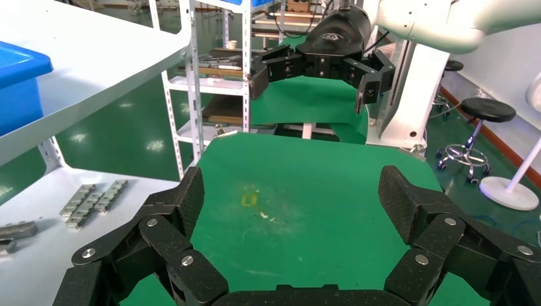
What's nearer the camera in this picture, the point at column 296, row 82 or the point at column 420, row 82? Return JSON.
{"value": "point at column 296, row 82"}
What's nearer the camera in this picture, the point at column 21, row 90 or the point at column 7, row 194? Return JSON.
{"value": "point at column 21, row 90"}
What's nearer the camera in this picture, the point at column 418, row 81 or the point at column 37, row 196? Return JSON.
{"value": "point at column 37, row 196"}
Judging from the image, how far is the point at column 21, row 90 from the point at column 420, row 82, in feet? Return JSON.
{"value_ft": 10.0}
What depth would a depth sensor at the camera report for the point at column 292, row 88, in feet? Return JSON.
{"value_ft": 5.8}
